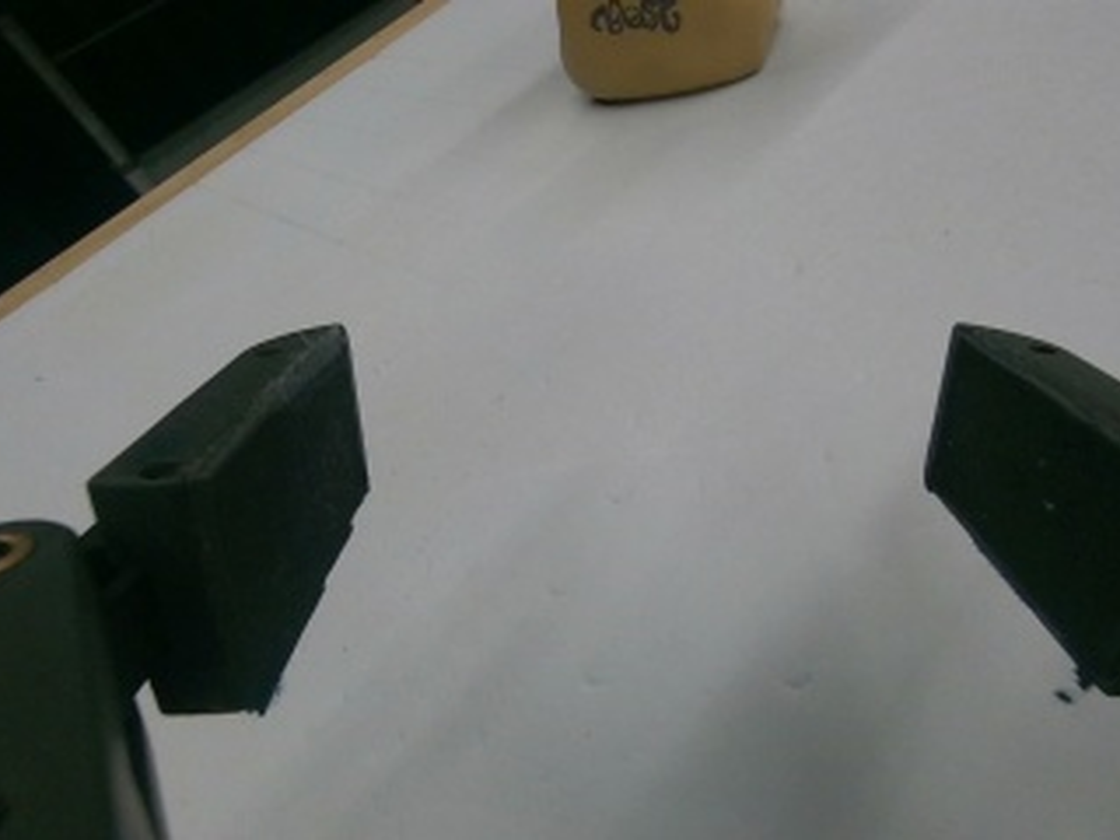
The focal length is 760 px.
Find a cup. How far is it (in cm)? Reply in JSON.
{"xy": [670, 43], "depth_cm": 25.7}
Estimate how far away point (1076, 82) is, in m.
0.209
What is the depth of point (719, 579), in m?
0.145
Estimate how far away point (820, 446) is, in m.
0.158
